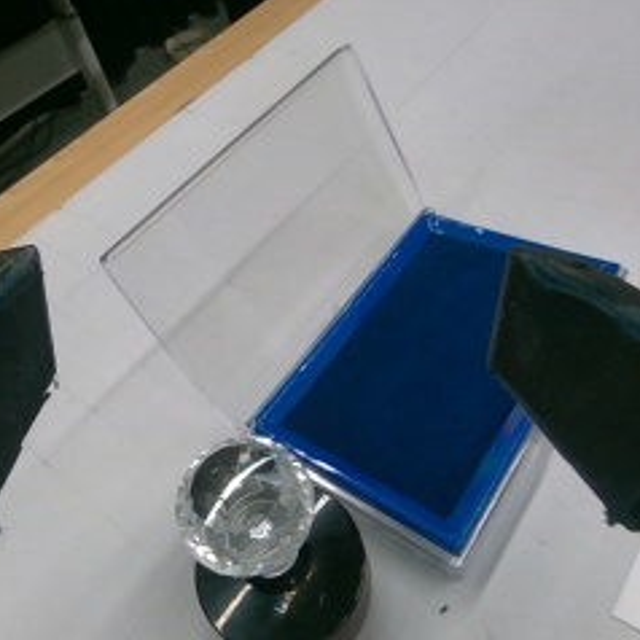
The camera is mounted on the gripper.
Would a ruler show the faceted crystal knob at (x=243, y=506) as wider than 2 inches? Nope
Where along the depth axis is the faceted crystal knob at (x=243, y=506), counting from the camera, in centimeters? Its depth is about 13.8 centimeters.
